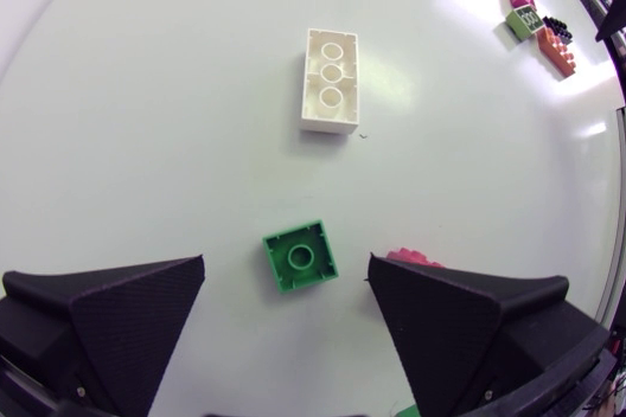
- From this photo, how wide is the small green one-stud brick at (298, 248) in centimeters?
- Around 3.1 centimeters.
